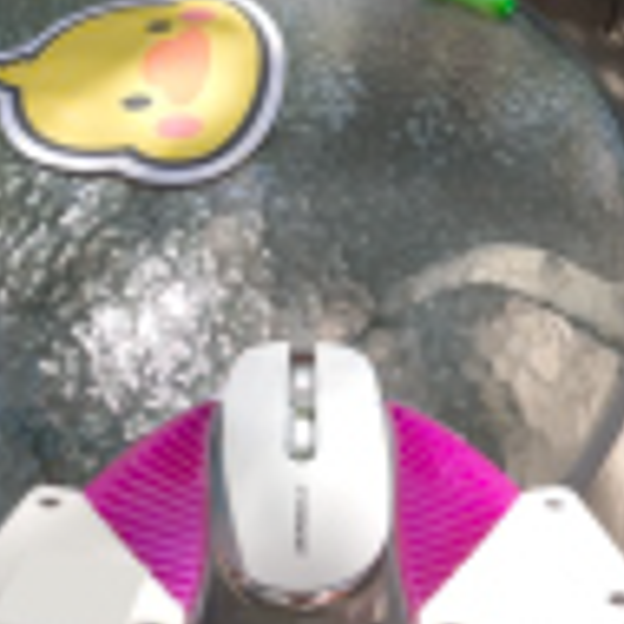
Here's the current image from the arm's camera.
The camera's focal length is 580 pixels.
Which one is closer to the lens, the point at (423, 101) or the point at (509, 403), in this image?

the point at (509, 403)

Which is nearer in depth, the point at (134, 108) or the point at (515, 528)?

the point at (515, 528)

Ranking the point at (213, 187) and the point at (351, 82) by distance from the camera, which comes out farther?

the point at (351, 82)

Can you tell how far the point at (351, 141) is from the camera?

approx. 34.1 cm

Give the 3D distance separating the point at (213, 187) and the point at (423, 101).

approx. 16.5 cm

